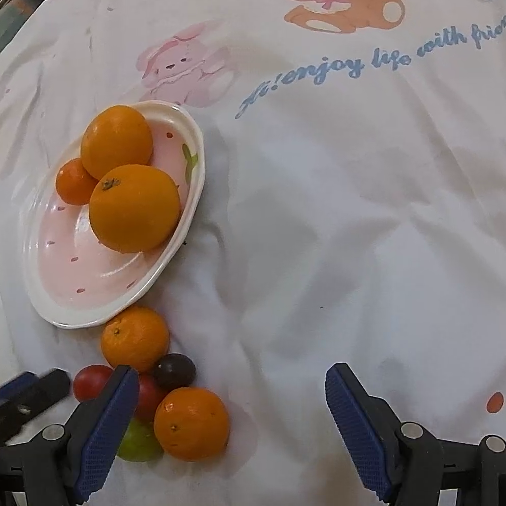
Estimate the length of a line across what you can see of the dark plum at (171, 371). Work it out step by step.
Real size ≈ 2.7 cm
Edge pixels: (151, 377), (194, 365)
Size in the image = √((194 − 151)² + (377 − 365)²) = 45 px
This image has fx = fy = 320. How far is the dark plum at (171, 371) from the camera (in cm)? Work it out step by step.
Depth = focal length × real size ÷ size in the image = 320 × 2.7 ÷ 45 = 19.2 cm
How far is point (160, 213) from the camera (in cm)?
18.3
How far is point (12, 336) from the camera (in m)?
0.248
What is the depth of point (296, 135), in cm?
16.6
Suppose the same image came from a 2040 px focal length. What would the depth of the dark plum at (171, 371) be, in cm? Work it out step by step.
Depth = focal length × real size ÷ size in the image = 2040 × 2.7 ÷ 45 = 122.4 cm
